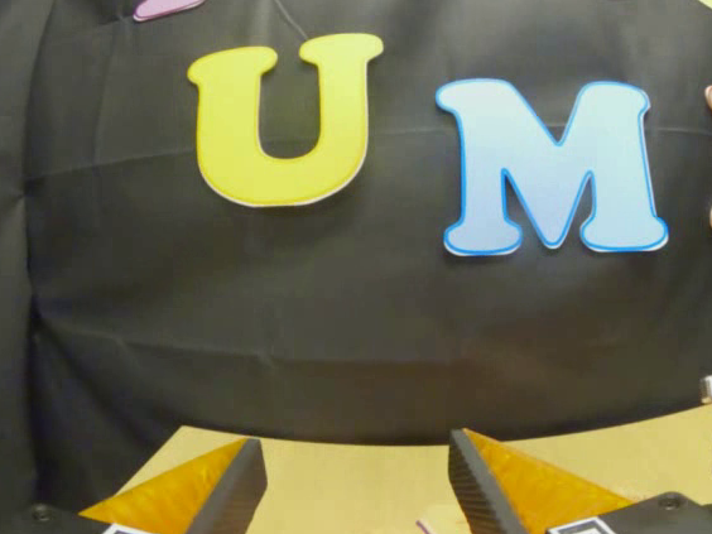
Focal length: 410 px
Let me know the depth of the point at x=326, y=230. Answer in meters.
0.689
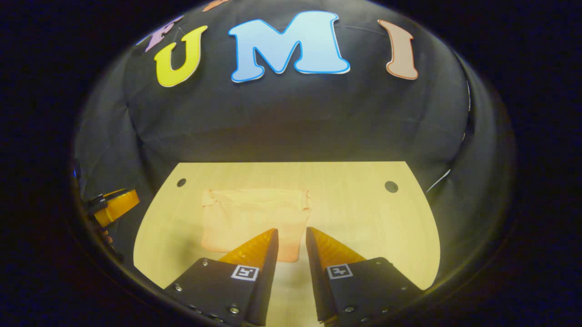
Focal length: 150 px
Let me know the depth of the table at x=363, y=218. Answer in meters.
0.378
